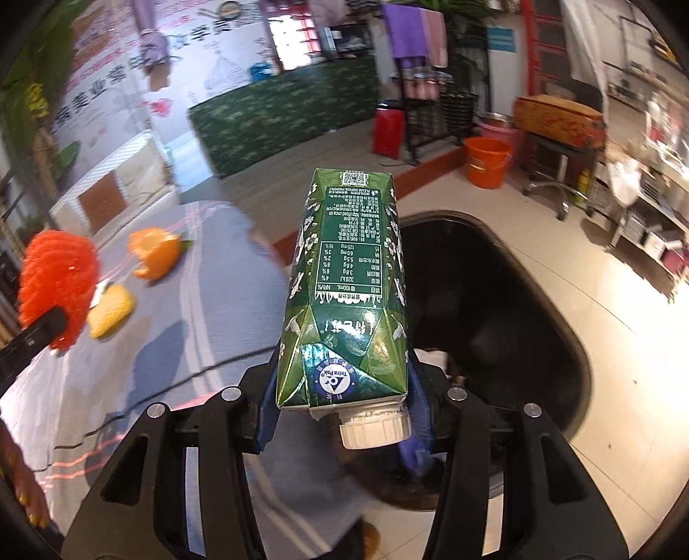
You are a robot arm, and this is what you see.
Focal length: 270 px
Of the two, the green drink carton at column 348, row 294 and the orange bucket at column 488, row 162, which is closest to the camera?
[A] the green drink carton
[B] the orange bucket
A
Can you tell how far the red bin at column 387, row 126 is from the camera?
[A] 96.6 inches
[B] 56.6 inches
B
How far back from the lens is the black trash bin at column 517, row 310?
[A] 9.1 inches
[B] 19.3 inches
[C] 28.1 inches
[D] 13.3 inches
A
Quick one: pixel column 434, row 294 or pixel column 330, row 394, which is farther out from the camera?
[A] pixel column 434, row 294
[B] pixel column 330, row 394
A
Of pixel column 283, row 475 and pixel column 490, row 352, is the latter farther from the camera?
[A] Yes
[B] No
A
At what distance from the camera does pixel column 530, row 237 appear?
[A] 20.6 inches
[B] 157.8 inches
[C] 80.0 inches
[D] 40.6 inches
D
